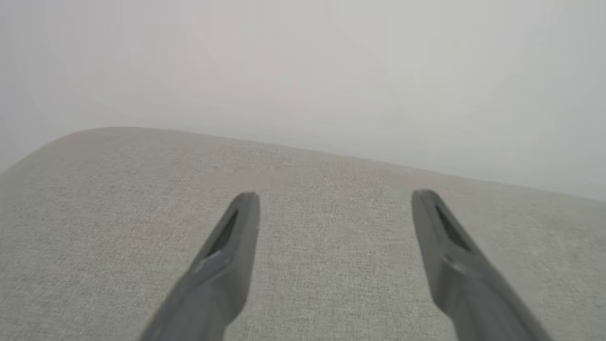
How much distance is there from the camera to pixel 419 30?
1.756ft

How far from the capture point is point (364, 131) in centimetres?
62.4

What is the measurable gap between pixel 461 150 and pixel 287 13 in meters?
0.367

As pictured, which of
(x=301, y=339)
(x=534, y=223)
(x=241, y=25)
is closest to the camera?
(x=301, y=339)

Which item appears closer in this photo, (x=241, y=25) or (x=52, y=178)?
(x=52, y=178)

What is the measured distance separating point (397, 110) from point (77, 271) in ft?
1.566

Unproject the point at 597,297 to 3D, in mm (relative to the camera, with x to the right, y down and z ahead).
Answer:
(223, 97, 271)

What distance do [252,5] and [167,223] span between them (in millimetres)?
341

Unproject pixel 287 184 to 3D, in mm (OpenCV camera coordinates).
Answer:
(-14, 14, 379)

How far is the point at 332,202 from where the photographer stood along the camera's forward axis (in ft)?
1.167

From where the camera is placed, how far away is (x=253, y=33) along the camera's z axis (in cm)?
54.8

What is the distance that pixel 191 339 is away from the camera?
0.225 ft

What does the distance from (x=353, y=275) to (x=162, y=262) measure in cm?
13.9

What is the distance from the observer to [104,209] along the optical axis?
1.123 feet

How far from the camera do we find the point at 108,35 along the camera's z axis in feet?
1.826

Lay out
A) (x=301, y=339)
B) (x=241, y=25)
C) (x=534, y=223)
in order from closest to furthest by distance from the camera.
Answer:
(x=301, y=339), (x=534, y=223), (x=241, y=25)

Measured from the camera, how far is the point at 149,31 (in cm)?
55.2

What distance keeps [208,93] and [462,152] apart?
0.433 metres

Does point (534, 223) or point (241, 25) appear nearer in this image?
point (534, 223)

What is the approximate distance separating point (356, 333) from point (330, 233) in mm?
91

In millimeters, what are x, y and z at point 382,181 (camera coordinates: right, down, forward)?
(82, 12, 389)

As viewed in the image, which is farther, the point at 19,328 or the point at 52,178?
the point at 52,178

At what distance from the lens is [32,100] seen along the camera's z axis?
2.014 feet
